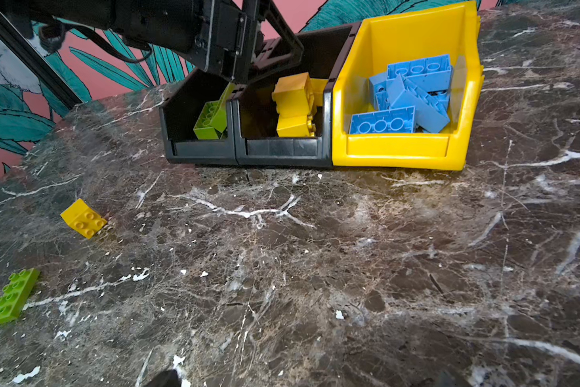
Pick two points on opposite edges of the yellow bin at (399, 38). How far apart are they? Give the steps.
Actual size ~ 12.2 cm
Opposite edges: (337, 80), (481, 86)
Apparent size = sqrt((481 - 337)**2 + (86 - 80)**2) = 144 px
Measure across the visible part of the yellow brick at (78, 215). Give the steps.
Actual size ~ 4.6 cm
Opposite edges: (69, 207), (96, 231)
Apparent size = sqrt((96 - 69)**2 + (231 - 207)**2) = 36 px
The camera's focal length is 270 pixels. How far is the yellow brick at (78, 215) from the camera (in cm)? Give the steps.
Depth = focal length * actual size / apparent size = 270 * 4.6 / 36 = 34.5 cm
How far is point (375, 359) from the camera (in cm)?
19.2
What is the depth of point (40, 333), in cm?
29.5
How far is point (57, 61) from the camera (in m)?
0.675
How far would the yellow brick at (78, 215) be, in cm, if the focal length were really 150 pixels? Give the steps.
Depth = focal length * actual size / apparent size = 150 * 4.6 / 36 = 19.2 cm
